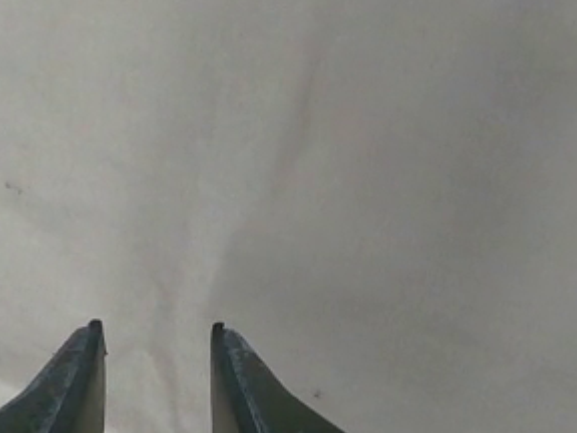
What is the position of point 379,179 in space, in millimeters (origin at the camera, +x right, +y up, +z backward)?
(19, 8, -175)

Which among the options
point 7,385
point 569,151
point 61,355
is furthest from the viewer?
point 7,385

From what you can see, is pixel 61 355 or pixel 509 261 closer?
pixel 61 355

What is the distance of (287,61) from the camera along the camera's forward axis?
176mm

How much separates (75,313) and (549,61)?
0.12 meters

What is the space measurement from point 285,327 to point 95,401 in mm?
66

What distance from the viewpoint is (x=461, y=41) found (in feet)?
0.56

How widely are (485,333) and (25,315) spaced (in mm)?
109

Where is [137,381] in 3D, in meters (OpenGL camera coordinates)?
(-0.037, -0.040, -0.188)

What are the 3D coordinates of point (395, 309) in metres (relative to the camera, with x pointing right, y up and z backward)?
(0.023, -0.021, -0.177)

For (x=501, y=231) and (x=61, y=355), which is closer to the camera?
(x=61, y=355)

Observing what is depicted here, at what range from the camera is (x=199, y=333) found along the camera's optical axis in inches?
7.26

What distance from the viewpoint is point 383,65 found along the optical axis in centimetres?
17.3

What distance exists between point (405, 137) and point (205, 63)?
4.7 cm

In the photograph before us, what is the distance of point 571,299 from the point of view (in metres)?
0.17

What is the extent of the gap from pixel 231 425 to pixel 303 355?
0.07 metres

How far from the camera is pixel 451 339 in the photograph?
0.577ft

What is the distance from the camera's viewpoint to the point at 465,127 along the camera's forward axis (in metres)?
0.17

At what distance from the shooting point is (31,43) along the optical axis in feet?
0.61

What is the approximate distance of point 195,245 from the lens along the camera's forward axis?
0.18 metres

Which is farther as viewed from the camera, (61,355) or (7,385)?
(7,385)

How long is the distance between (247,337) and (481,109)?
0.07 meters

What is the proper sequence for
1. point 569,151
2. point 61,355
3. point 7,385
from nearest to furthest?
point 61,355 → point 569,151 → point 7,385
